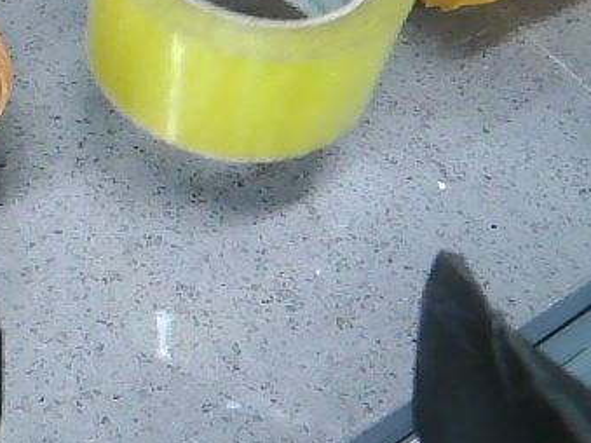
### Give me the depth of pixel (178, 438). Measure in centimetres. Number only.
29.1

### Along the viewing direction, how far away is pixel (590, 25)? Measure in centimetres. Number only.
45.8

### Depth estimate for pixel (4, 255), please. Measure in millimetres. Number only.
316

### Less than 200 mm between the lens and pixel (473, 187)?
no

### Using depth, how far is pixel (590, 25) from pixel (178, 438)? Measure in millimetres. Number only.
310

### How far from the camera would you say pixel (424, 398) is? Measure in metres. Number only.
0.117

